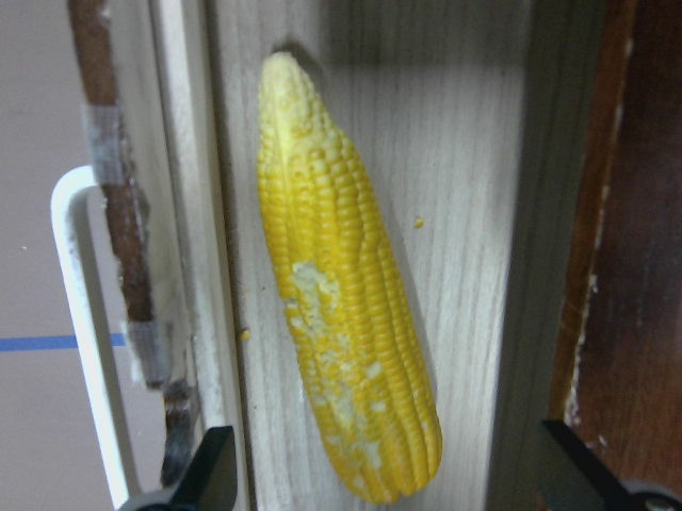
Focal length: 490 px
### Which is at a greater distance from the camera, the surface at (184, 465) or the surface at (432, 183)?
the surface at (432, 183)

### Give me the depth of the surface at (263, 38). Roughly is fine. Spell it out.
nineteen centimetres

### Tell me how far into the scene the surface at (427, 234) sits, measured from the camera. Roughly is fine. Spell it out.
twenty-two centimetres

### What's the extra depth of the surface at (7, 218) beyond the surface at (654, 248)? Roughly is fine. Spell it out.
seventeen centimetres

